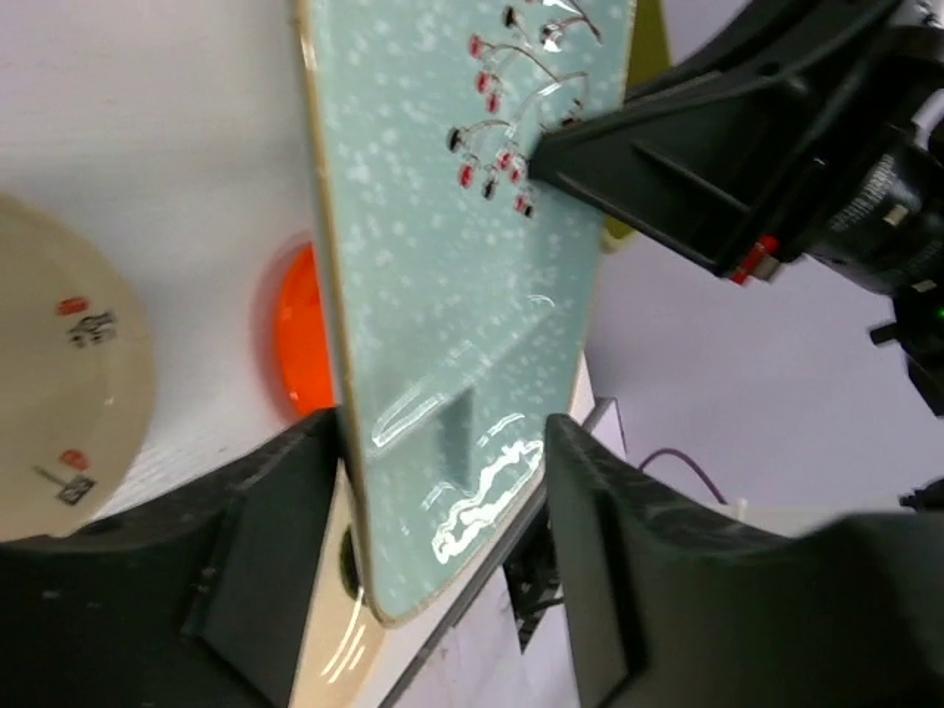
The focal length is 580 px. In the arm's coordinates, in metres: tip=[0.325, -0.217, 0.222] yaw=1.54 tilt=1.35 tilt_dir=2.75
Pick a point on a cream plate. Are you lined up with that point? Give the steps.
Cream plate: at (77, 362)
Spot straight below the gripper: (413, 427)
Error right in the picture ≈ -0.004 m
Error up in the picture ≈ 0.042 m
Picture right, in the arm's axes = (cos(yaw), sin(yaw)) = (cos(1.54), sin(1.54)) = (0.031, 1.000)
Picture up, in the arm's axes = (-sin(yaw), cos(yaw)) = (-1.000, 0.031)
Move = error right * picture right + error up * picture up = -0.004 * (0.031, 1.000) + 0.042 * (-1.000, 0.031) = (-0.042, -0.003) m
Target = tip + move = (0.325, -0.217) + (-0.042, -0.003) = (0.283, -0.220) m
Distance to move = sqrt((-0.042)^2 + (-0.003)^2) = 0.042 m
Lined up (within 0.02 m)? 0.042 >= 0.02, so no
